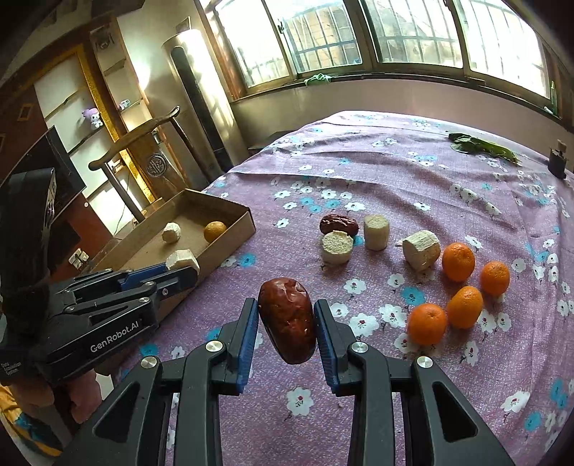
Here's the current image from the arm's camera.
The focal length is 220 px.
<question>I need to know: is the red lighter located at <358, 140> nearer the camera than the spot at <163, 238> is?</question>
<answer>no red lighter in this image</answer>
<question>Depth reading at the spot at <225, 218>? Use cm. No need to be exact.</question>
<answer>33 cm</answer>
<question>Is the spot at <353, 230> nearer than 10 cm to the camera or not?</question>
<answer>nope</answer>
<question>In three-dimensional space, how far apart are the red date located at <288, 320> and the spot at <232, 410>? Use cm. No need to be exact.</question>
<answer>12 cm</answer>
